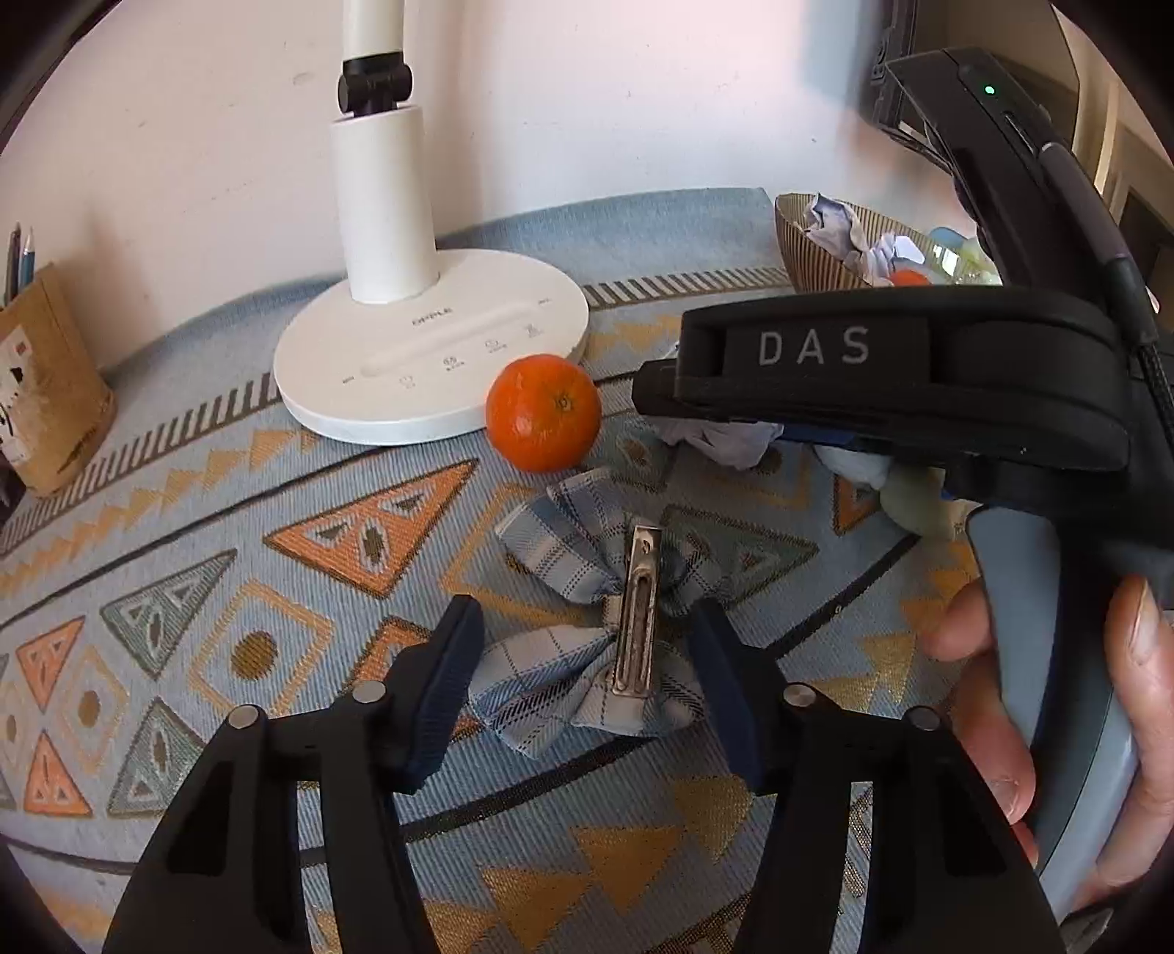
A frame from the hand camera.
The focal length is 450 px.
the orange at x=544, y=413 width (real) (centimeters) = 4
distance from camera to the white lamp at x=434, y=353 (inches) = 7
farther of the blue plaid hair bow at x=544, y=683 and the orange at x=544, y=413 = orange
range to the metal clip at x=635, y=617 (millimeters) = 115
